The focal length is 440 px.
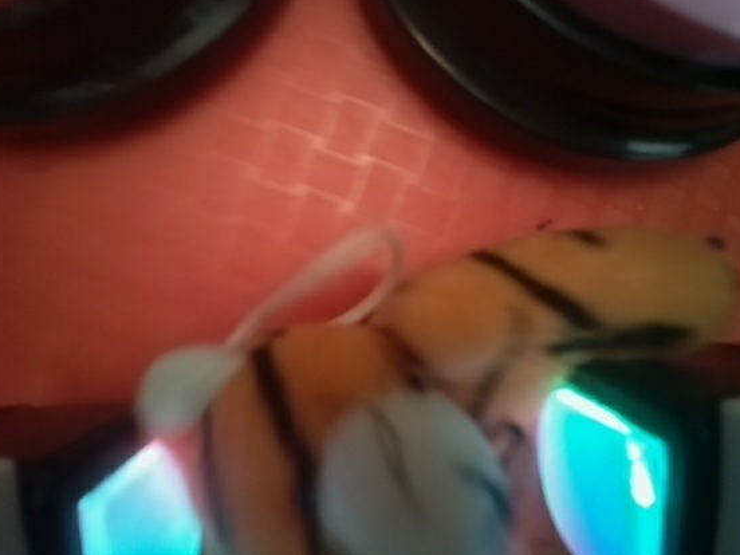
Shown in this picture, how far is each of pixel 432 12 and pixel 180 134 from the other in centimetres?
4.4

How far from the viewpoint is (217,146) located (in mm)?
72

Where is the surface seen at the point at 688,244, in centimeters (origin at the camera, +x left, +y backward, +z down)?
(-5.8, -7.7, -0.6)

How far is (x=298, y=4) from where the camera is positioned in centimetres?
7.3

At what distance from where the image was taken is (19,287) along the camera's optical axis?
7.0 cm

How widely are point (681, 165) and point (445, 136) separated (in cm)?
4.5

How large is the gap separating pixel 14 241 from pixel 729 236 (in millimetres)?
128

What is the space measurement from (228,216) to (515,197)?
0.159 feet

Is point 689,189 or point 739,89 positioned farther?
point 689,189

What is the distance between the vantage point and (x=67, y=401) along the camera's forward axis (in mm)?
70

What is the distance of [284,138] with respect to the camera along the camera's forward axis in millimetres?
73

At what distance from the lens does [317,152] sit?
2.89 inches

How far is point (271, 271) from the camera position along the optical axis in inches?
2.87

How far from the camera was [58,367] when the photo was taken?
7.0cm

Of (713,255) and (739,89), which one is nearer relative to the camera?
(739,89)

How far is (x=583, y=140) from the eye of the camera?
0.067 meters

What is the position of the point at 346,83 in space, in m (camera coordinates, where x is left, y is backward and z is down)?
(0.004, -0.074, -0.033)

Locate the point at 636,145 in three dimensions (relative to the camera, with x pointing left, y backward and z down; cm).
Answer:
(-4.2, -6.7, -2.1)

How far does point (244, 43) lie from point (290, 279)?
0.134 feet
